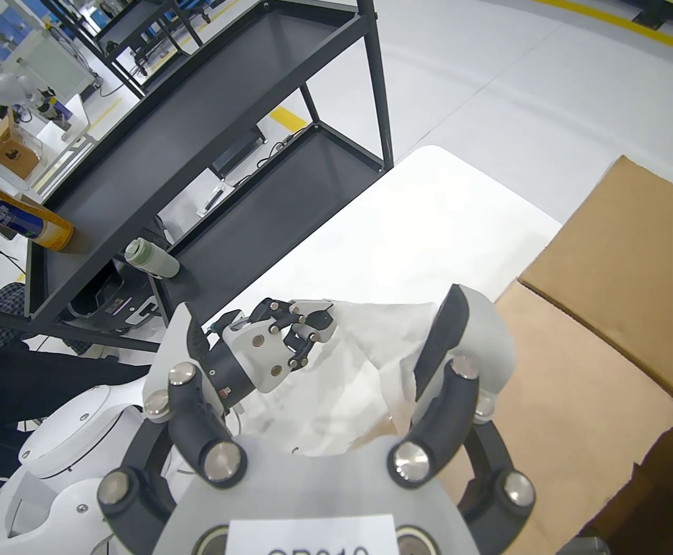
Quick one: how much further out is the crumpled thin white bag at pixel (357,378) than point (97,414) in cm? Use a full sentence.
Seen from the camera, the crumpled thin white bag at pixel (357,378) lies further off than point (97,414) by about 15.6 centimeters.
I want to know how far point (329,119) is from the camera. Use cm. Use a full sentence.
Point (329,119) appears at a camera distance of 137.7 centimeters.
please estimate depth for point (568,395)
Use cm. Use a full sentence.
Relative to the camera, point (568,395) sits at a depth of 14.6 centimeters.
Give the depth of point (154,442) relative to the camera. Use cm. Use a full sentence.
Along the camera's viewing axis, point (154,442) is 7.4 centimeters out.
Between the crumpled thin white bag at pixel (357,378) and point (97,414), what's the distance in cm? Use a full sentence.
The 3D distance between the crumpled thin white bag at pixel (357,378) and point (97,414) comes to 26.0 centimeters.
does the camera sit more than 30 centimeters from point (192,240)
yes
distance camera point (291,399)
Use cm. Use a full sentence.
The distance from the camera to point (291,399) is 35.3 centimeters.
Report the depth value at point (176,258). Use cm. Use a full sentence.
Seen from the camera, point (176,258) lies at a depth of 79.6 centimeters.
